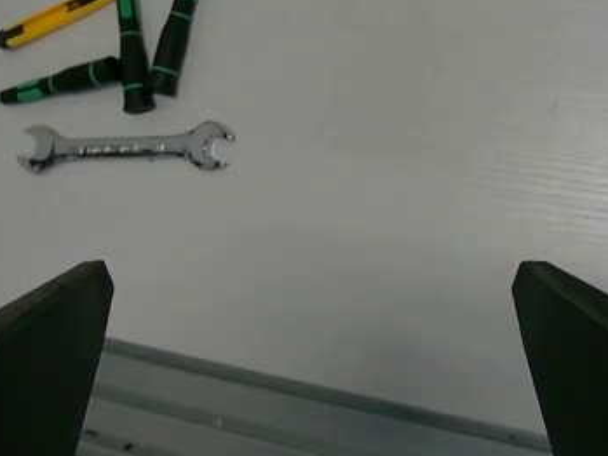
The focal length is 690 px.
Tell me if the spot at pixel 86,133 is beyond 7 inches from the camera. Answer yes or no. Yes.
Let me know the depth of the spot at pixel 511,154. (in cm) 33.7 centimetres.
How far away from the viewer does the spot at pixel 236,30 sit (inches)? 15.6 inches.
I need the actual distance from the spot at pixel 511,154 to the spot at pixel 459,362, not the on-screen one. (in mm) 107 millimetres.
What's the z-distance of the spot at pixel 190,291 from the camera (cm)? 40.4 centimetres.
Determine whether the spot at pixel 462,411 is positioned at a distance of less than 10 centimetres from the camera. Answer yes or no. No.
